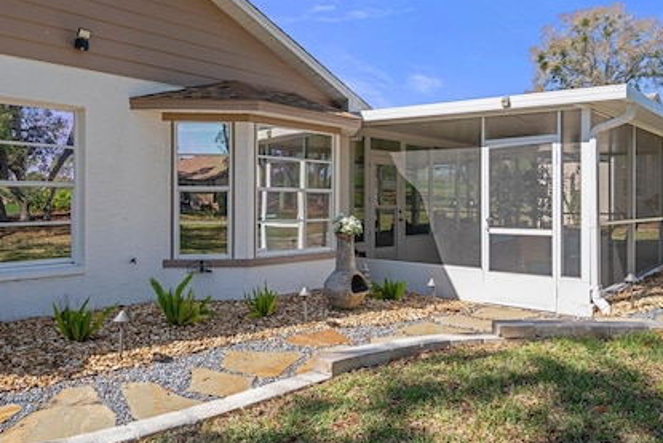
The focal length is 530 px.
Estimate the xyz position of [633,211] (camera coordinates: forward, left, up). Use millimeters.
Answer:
(7955, -4597, 145)

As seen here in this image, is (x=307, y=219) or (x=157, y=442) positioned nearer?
(x=157, y=442)

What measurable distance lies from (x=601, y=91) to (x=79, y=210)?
634cm

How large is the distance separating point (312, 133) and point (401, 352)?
14.5 ft

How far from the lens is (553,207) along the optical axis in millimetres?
6684

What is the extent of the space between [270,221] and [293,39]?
302 centimetres

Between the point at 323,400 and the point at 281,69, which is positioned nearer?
the point at 323,400

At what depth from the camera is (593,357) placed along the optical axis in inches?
164

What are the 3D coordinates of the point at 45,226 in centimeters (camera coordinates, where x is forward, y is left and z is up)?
(641, 340, -6)

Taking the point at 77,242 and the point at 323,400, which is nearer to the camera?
the point at 323,400

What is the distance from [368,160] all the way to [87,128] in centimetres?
443

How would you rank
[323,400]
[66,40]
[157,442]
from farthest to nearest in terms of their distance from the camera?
1. [66,40]
2. [323,400]
3. [157,442]

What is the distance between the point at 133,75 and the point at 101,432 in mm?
5097

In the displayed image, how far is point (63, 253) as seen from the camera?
257 inches

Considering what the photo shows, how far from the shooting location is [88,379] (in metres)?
4.16

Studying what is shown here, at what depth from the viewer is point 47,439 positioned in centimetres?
315

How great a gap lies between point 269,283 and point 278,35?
12.6 ft

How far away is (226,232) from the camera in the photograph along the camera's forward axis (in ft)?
23.9

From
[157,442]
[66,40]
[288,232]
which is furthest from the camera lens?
[288,232]

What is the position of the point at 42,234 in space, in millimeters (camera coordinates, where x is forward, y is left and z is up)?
(6384, 3424, -153)

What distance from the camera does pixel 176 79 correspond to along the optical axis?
24.1 ft

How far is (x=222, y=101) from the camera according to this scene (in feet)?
22.1

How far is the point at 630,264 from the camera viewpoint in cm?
795
